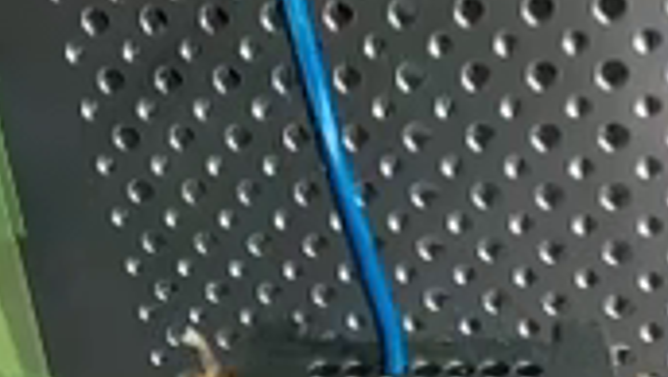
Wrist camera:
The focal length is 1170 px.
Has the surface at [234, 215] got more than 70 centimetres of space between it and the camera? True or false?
False

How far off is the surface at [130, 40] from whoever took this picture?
That's 37.4 centimetres.

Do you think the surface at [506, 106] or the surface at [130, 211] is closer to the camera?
That would be the surface at [506, 106].

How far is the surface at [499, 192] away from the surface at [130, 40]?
About 12.5 centimetres, straight-line.

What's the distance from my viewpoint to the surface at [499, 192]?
The depth is 36.5 centimetres.

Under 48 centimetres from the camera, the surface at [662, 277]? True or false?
True

